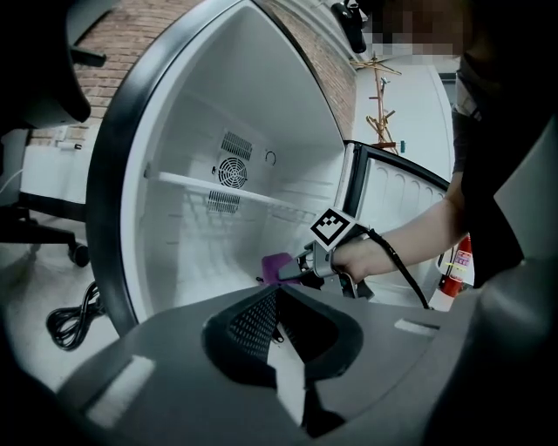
How much is the distance from pixel (395, 279) to pixel (261, 136)? Use cm. Return JSON.
=> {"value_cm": 58.0}
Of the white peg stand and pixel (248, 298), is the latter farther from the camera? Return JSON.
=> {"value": null}
What depth would a depth sensor at the camera report for the round fan vent? Use cm. Return JSON.
=> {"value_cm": 31.6}
